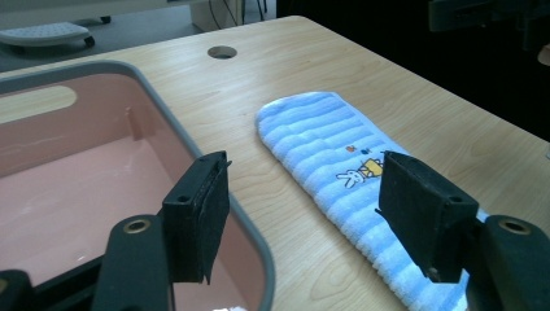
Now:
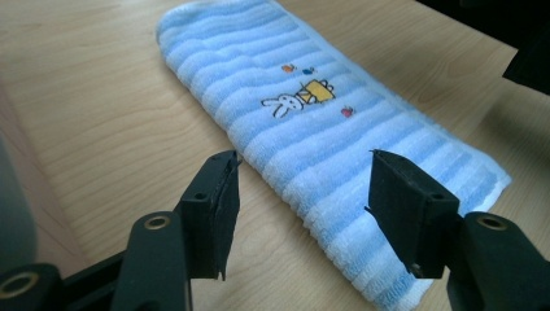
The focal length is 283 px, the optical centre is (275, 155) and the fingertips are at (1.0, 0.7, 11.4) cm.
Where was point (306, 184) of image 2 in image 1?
[375, 237]
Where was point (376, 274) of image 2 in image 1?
[426, 301]
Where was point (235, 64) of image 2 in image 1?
[315, 145]
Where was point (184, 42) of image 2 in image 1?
[277, 127]
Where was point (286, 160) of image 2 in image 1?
[359, 219]
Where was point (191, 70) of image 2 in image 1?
[284, 149]
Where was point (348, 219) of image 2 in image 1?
[404, 263]
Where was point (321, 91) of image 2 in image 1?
[375, 167]
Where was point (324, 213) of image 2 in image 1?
[388, 258]
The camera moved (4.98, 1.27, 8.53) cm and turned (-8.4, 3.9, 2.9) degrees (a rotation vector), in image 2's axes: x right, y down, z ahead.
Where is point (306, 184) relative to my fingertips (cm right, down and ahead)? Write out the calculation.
In image 1: (375, 237)
Lens distortion: small
Without the rotation = (375, 237) rotated by (8.4, -3.9, -2.9) degrees = (354, 188)
Parallax in x = 354 − 306 = 48 px
Pixels from centre = 354 − 275 = 79 px
Depth = (focal length × move right − pixels from centre × move ahead) ÷ parallax = (283 × 4.98 − 79 × 8.53) ÷ 48 = (1409.34 − 673.87) ÷ 48 = 735.47 ÷ 48 = 15.3 cm
Right of the camera = (x − centre x) × depth ÷ focal length = (306 − 275) × 15.3 ÷ 283 = 1.7 cm
Down from the camera = (y − centre y) × depth ÷ focal length = (184 − 155) × 15.3 ÷ 283 = 1.6 cm
From the fingertips = (right, down, depth) − fingertips = (1.7, 1.6, 15.3) − (1.0, 0.7, 11.4) = (0.7, 0.9, 3.9) cm
Would the fingertips close on that exact spot? no
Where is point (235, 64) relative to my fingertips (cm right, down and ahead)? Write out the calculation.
In image 1: (315, 145)
Lens distortion: small
Without the rotation = (315, 145) rotated by (8.4, -3.9, -2.9) degrees = (294, 102)
Parallax in x = 294 − 235 = 59 px
Pixels from centre = 294 − 275 = 19 px
Depth = (focal length × move right − pixels from centre × move ahead) ÷ parallax = (283 × 4.98 − 19 × 8.53) ÷ 59 = (1409.34 − 162.07) ÷ 59 = 1247.27 ÷ 59 = 21.1 cm
Right of the camera = (x − centre x) × depth ÷ focal length = (235 − 275) × 21.1 ÷ 283 = -3.0 cm
Down from the camera = (y − centre y) × depth ÷ focal length = (64 − 155) × 21.1 ÷ 283 = -6.8 cm
From the fingertips = (right, down, depth) − fingertips = (-3.0, -6.8, 21.1) − (1.0, 0.7, 11.4) = (-4.0, -7.5, 9.7) cm
Would the fingertips close on that exact spot? no
